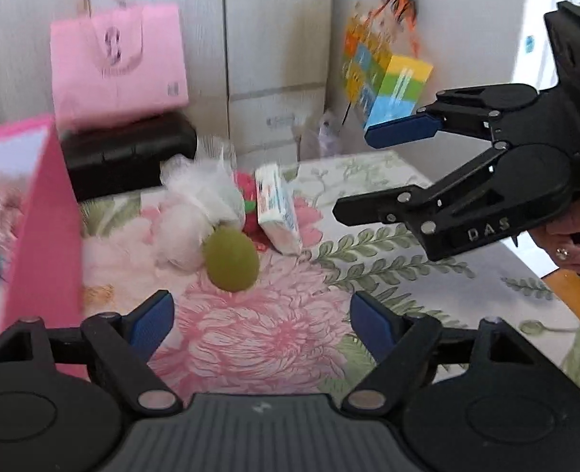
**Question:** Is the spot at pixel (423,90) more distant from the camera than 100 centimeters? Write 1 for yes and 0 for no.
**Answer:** 0

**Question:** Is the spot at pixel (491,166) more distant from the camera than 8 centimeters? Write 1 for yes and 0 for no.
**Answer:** 1

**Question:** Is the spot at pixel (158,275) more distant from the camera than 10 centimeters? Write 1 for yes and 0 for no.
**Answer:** 1

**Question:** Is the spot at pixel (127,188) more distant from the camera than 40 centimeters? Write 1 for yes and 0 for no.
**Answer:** 1

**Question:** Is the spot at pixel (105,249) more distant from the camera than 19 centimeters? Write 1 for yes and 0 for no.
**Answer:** 1

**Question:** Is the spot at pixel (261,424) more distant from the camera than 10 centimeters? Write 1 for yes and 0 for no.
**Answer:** 0

